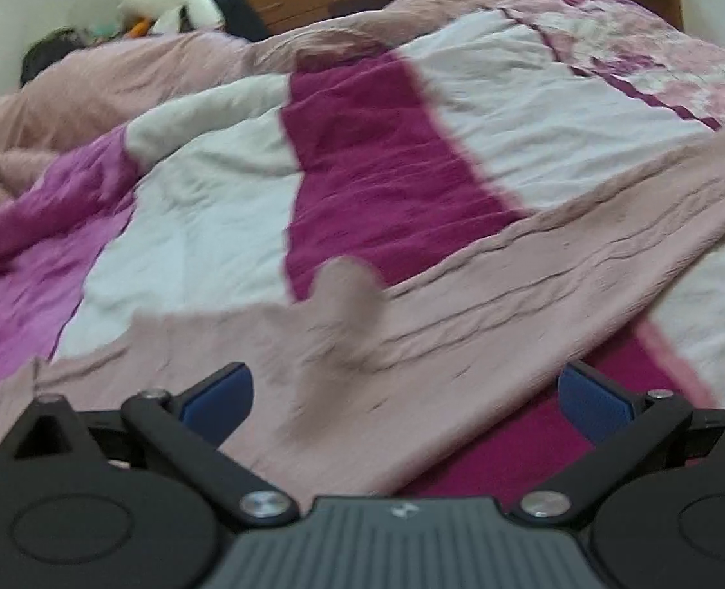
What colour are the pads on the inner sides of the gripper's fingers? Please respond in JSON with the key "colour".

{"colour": "blue"}

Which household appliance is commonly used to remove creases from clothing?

An iron.

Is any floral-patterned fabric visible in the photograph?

Yes, at the upper right.

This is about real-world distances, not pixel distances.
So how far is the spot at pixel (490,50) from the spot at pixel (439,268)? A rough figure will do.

388 mm.

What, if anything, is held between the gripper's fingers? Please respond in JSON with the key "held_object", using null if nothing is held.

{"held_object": null}

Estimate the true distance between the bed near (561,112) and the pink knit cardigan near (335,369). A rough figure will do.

342 mm.

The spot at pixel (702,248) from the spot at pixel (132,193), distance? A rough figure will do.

735 mm.

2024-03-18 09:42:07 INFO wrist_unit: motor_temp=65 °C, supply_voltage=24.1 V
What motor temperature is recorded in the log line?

65 °C

